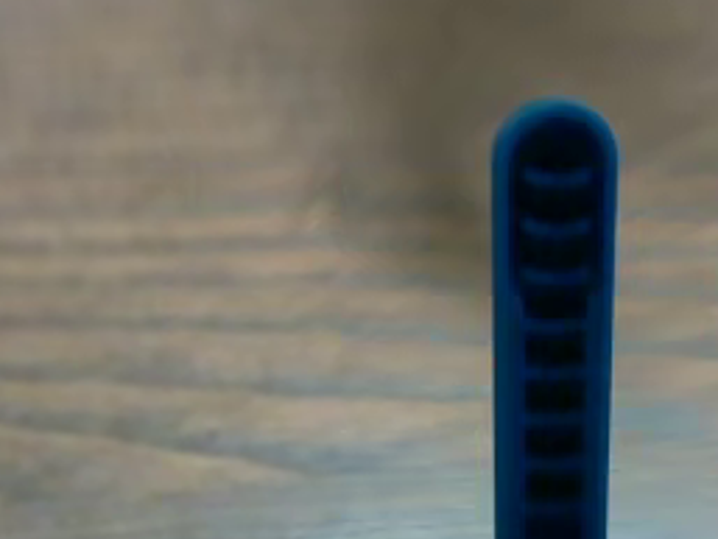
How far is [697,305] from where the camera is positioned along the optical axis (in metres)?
0.224

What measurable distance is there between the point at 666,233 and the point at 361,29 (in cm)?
9.5

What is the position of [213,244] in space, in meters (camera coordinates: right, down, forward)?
(-0.036, -0.006, 0.246)

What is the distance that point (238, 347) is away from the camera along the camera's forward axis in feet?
0.797

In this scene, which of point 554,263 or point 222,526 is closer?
point 554,263

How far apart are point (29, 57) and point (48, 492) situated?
0.371ft

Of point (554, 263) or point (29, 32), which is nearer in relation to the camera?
point (554, 263)

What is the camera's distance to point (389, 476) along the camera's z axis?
0.234 meters

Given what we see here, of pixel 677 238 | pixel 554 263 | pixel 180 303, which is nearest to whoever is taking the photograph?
pixel 554 263

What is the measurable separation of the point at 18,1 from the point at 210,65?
53mm

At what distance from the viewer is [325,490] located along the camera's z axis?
0.777 ft

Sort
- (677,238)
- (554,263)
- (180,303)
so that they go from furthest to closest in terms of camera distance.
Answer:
1. (180,303)
2. (677,238)
3. (554,263)

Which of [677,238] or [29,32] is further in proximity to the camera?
[29,32]

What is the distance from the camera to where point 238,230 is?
245 millimetres

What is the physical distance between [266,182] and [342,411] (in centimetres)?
6.2

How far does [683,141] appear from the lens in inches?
8.94

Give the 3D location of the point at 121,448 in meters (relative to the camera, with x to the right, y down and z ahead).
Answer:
(-0.059, 0.046, 0.246)

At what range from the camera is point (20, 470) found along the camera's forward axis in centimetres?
25.0

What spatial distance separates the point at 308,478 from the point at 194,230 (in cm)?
7.1

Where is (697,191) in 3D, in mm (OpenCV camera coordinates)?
(88, -21, 226)

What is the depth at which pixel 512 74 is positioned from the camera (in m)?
0.236

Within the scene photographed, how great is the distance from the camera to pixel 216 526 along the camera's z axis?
0.241 metres

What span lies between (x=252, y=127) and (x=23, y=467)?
10.6cm
